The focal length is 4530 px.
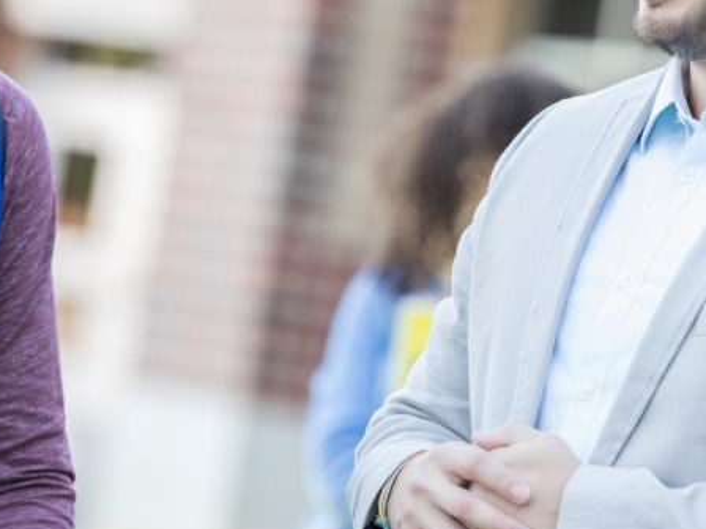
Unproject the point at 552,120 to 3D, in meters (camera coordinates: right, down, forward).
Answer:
(0.29, -0.21, 6.59)

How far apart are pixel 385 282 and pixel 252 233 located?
8.67 metres

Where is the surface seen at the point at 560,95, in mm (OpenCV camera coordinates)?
(448, -366, 9771)

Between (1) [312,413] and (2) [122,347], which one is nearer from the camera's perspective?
(1) [312,413]

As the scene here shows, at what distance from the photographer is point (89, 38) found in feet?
109

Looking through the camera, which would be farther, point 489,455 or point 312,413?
point 312,413

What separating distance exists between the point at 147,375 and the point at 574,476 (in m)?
13.6

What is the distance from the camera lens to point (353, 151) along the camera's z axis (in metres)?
18.5

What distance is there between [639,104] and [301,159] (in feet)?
39.0

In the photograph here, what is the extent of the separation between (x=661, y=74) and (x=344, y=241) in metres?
12.1

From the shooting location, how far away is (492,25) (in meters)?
21.0

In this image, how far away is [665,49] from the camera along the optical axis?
6143 millimetres

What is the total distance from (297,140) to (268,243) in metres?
0.43

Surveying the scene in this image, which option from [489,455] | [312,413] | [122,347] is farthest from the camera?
[122,347]

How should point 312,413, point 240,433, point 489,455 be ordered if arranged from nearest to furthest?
point 489,455, point 312,413, point 240,433

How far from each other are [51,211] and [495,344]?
64 centimetres

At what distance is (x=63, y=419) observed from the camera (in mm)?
6324

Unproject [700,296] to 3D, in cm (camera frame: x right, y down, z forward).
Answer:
(43, 4, 565)

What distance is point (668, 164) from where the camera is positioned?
618cm

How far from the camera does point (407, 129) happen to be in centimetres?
1000

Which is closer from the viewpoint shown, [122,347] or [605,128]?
[605,128]

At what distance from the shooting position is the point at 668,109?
20.5ft

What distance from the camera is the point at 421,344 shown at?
9.04m
